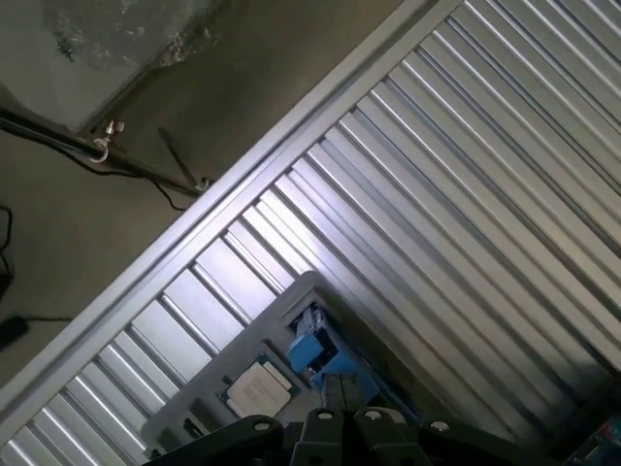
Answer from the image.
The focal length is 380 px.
Question: Straight-line distance, point <54, 159> to point <554, 143> in millimeters?
Answer: 1345

Question: Straight-line distance, point <217, 146> to point <232, 270> in millimeters?
Answer: 922

Question: Straight-line distance, point <429, 181> to point <16, 272> in millimeters?
Answer: 1322

